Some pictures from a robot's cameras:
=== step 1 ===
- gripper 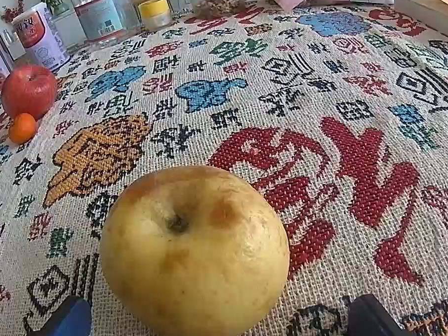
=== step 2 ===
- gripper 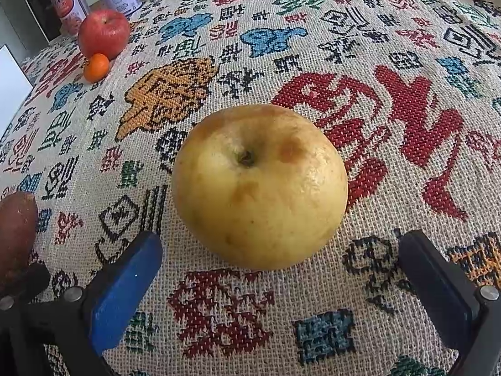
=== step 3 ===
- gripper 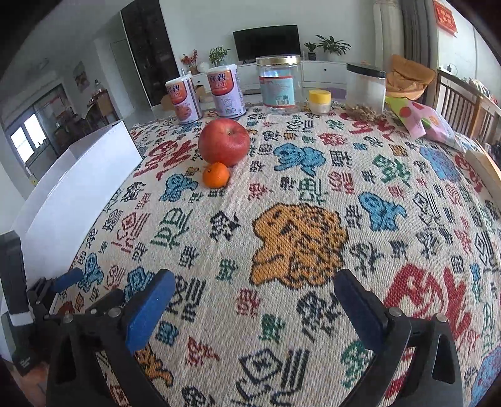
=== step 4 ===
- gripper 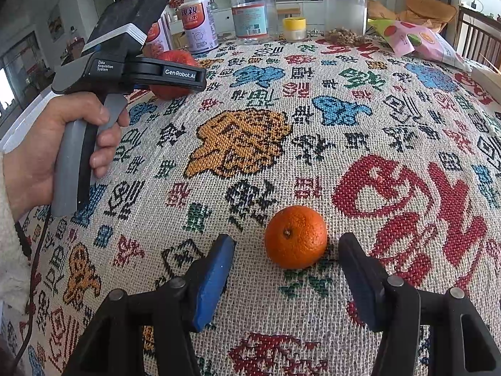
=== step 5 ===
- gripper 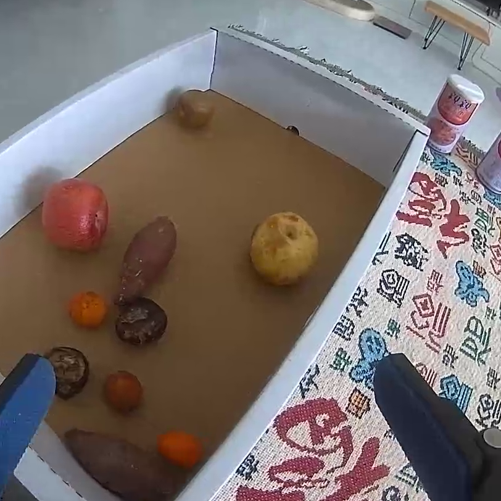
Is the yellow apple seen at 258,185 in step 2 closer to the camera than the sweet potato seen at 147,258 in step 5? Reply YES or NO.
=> YES
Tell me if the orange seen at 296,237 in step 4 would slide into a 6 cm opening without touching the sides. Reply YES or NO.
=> YES
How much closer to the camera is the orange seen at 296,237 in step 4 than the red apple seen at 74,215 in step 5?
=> 21.2 cm
